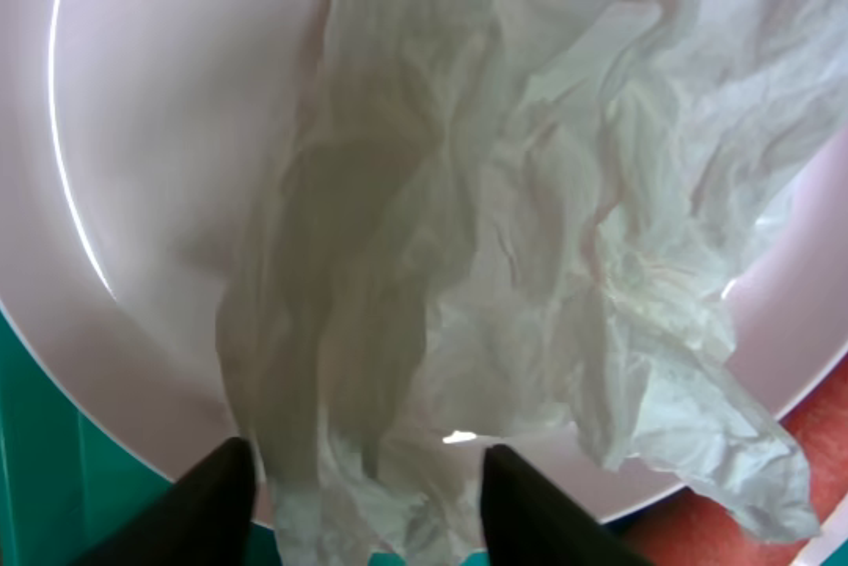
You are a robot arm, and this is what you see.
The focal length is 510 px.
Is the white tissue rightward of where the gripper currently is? yes
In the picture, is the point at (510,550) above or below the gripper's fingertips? The point at (510,550) appears below the gripper's fingertips in the picture.
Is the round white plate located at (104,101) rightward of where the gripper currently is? no
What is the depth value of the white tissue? Maybe 9.5 centimeters.
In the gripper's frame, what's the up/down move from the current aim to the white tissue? About 5.3 centimeters up.
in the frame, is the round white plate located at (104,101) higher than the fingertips Yes.
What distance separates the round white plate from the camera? Roughly 11.0 centimeters from the viewpoint.
